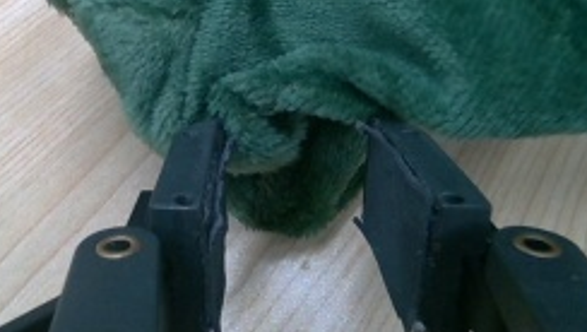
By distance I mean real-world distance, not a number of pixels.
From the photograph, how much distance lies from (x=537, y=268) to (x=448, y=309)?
1.7 cm

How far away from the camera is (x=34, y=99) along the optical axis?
0.157m

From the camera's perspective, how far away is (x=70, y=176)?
0.147 metres

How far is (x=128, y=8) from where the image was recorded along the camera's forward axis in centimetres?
10.5

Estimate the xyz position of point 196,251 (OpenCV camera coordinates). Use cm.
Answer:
(-1.4, 1.2, 7.5)

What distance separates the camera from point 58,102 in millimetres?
156

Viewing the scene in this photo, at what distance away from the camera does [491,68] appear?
10.9cm

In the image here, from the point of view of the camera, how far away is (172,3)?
0.348 ft

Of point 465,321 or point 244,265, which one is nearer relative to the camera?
point 465,321

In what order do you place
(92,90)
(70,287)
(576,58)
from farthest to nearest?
1. (92,90)
2. (576,58)
3. (70,287)

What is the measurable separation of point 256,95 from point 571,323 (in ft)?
0.185

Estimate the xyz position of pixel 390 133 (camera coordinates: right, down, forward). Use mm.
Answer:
(16, -6, 91)

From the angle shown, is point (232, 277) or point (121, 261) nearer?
point (121, 261)

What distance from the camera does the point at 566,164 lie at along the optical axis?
0.149 metres

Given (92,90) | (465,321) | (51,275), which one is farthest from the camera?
(92,90)

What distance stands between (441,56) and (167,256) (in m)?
0.069

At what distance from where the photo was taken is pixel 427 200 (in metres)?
0.077

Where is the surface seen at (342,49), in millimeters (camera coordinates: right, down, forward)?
(10, -24, 109)

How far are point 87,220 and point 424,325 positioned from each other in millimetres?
97

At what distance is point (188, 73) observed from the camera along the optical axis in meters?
0.096

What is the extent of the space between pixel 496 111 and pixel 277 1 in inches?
1.99

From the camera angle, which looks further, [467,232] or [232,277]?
[232,277]
